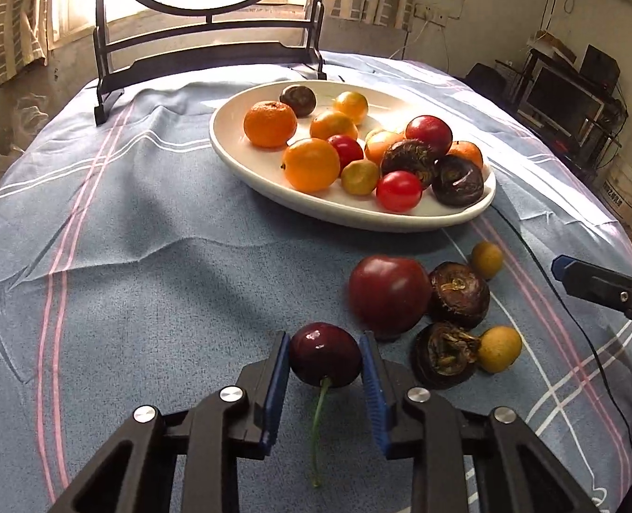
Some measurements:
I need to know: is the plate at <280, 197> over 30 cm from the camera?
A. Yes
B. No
B
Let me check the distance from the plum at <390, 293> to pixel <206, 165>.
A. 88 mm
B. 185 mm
B
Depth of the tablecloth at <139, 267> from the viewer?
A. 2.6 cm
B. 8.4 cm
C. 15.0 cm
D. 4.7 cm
C
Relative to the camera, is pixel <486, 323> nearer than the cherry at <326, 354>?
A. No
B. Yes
A
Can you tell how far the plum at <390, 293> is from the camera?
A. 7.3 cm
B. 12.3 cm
B
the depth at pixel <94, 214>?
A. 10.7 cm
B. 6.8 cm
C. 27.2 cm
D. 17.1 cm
D
